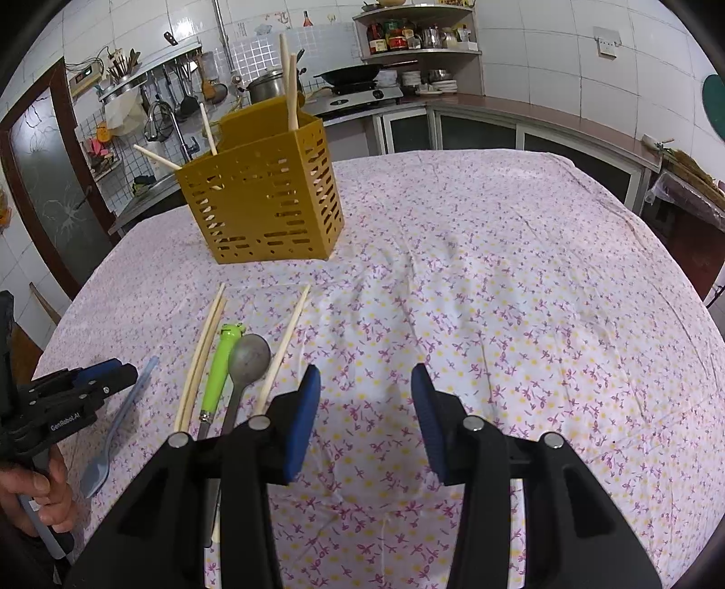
range to the point at <366, 232> ... 0.302 m
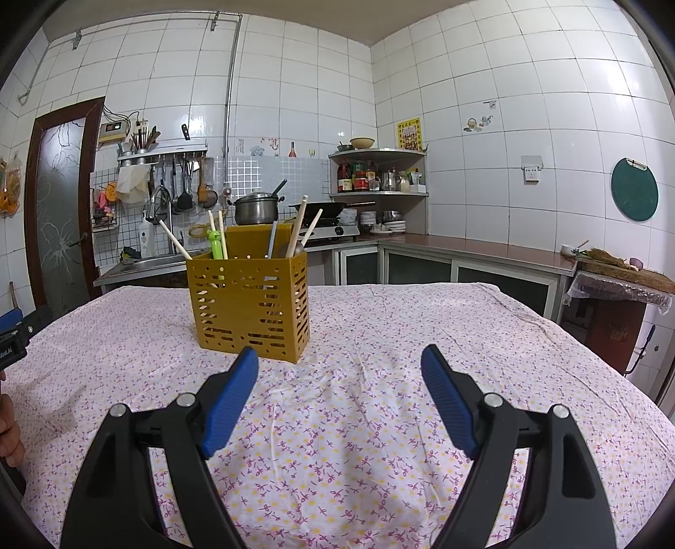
range to the point at <265, 479> ... 0.144 m
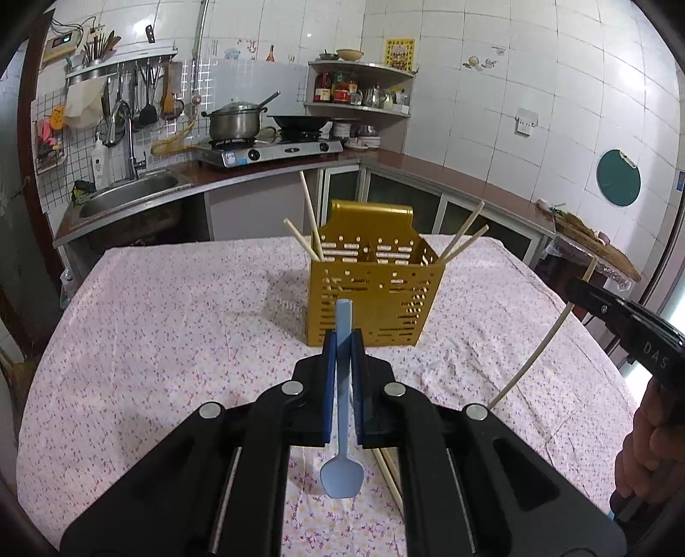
range to the point at <445, 104> ... 1.446 m
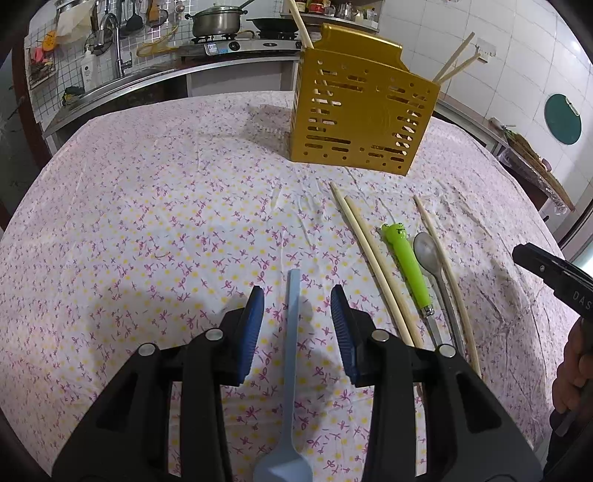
range to the point at <288, 209> ... 0.204 m
